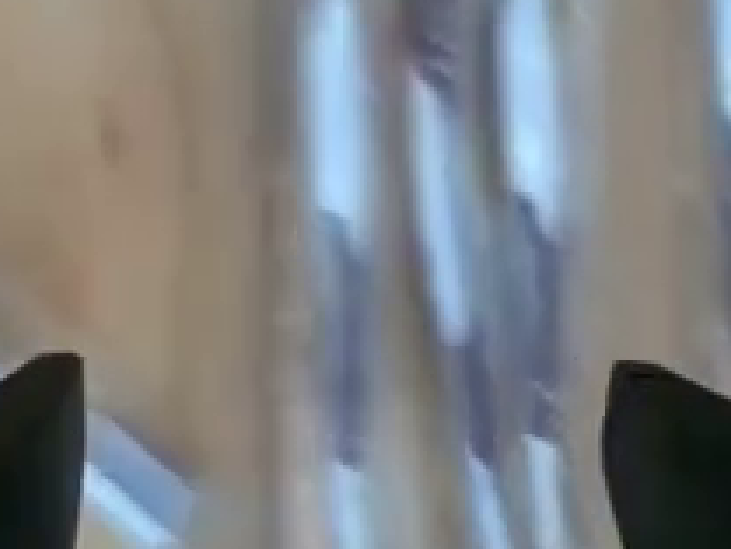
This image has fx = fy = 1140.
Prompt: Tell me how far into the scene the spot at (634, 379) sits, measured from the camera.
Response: ~10 centimeters

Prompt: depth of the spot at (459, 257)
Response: ~26 centimeters

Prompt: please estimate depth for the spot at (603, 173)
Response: ~27 centimeters

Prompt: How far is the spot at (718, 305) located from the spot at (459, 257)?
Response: ~7 centimeters

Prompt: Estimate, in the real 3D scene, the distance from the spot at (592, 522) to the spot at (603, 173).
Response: ~9 centimeters

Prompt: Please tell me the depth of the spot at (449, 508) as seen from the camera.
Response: ~28 centimeters

